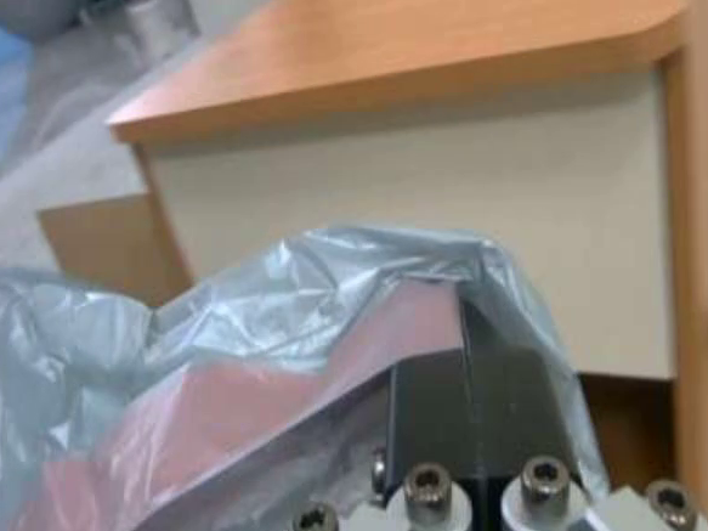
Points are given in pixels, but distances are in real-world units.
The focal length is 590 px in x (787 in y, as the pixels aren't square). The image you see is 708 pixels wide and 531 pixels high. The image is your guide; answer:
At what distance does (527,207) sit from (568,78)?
0.221 feet

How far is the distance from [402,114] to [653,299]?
168 mm

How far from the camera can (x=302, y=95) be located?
36.4 centimetres

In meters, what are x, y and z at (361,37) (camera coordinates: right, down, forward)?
(0.007, -0.117, 0.405)

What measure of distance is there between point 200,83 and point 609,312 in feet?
1.040

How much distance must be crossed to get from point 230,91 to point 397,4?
0.132m

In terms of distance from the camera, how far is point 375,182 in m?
0.382

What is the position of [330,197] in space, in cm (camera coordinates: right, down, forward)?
(-1.3, -3.5, 40.5)

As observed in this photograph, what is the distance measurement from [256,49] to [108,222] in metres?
0.718

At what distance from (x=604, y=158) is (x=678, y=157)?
0.120 ft

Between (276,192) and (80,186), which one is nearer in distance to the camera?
(276,192)

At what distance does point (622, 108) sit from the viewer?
28.3 cm

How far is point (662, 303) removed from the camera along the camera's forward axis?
32.6cm

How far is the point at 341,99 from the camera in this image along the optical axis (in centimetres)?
34.9

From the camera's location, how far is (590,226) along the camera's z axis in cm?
32.5

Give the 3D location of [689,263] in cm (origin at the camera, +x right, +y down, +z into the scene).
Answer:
(18.7, -0.1, 30.9)

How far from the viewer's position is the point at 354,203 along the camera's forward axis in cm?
39.9

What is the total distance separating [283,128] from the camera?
39.3 cm

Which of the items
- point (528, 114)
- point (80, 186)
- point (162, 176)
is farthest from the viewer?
point (80, 186)

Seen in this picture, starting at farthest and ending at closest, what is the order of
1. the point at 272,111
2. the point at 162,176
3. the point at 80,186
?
the point at 80,186 > the point at 162,176 > the point at 272,111

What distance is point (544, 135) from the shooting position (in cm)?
31.1

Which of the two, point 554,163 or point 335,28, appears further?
point 335,28
